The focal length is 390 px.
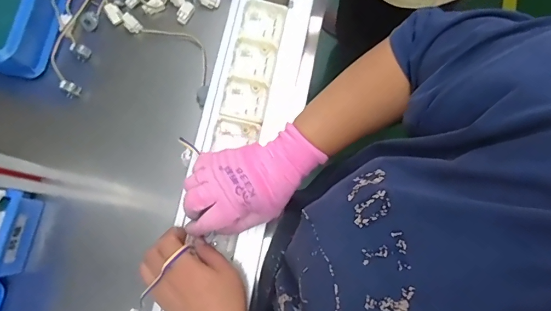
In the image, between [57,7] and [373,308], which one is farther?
[57,7]

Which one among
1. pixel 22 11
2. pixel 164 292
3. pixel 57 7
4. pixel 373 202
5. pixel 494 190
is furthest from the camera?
pixel 57 7

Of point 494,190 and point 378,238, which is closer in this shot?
point 494,190

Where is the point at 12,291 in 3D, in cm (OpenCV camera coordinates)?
(-38.0, 19.6, 55.2)

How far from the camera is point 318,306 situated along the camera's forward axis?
11.14 inches

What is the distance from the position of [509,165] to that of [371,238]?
0.10 metres

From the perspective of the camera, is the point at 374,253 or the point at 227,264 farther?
the point at 227,264

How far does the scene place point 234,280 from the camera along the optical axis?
378mm

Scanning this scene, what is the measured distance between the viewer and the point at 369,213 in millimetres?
271

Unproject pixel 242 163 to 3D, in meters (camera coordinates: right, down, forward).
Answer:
(-0.033, 0.007, 0.374)

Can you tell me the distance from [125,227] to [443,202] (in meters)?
0.67

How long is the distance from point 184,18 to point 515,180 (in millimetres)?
532

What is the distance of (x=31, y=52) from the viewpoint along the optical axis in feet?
1.88

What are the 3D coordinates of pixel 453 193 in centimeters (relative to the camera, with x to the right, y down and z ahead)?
(10.3, 2.2, 22.9)

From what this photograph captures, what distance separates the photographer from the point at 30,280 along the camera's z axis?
57.5 cm

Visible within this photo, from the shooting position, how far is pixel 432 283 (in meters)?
0.23

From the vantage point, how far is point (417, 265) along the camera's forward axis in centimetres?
23.7

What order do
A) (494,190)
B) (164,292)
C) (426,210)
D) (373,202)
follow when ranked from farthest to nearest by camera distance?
(164,292) → (373,202) → (426,210) → (494,190)

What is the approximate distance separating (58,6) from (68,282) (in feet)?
1.46

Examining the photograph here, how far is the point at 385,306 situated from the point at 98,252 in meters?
0.60

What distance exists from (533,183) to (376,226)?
0.10 meters

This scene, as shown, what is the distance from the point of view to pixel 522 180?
7.90 inches

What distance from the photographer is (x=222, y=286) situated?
1.204 feet
